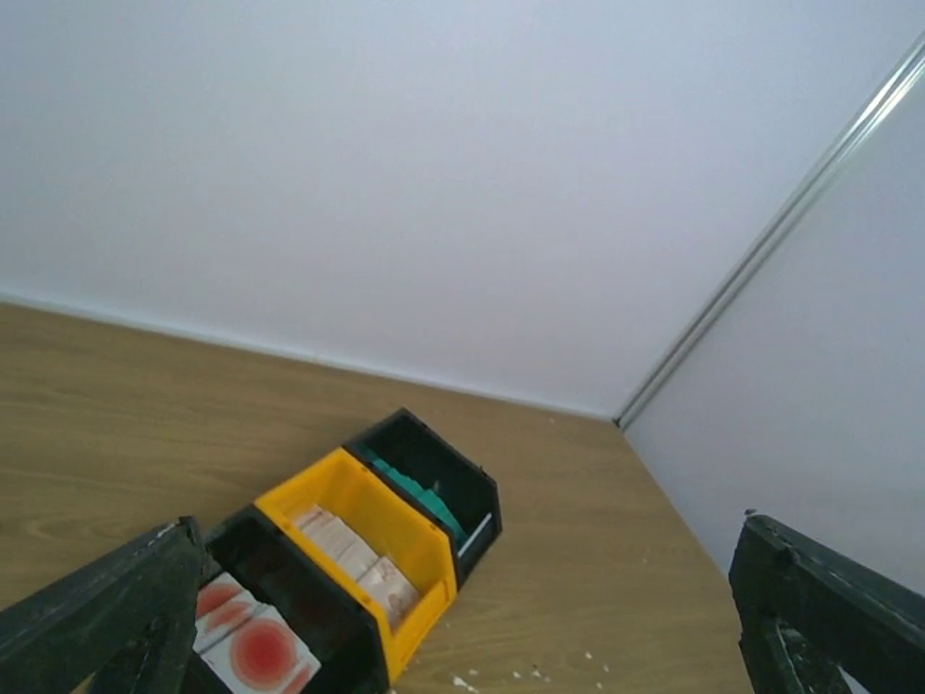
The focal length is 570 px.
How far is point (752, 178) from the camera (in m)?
0.866
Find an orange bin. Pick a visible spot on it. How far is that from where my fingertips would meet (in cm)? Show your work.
Where the fingertips would meet: pixel (464, 556), depth: about 9.5 cm
Orange bin: pixel (338, 483), depth: about 57.0 cm
Ahead = object depth - fingertip depth = 57.0 - 9.5 = 47.5 cm
Right of the fingertips: about -12.3 cm
Down from the fingertips: about 9.7 cm
Total distance = sqrt(ahead^2 + right^2 + down^2) = sqrt(47.5^2 + (-12.3)^2 + 9.7^2) = 50.0 cm
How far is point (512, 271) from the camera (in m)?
0.831
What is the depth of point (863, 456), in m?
0.771
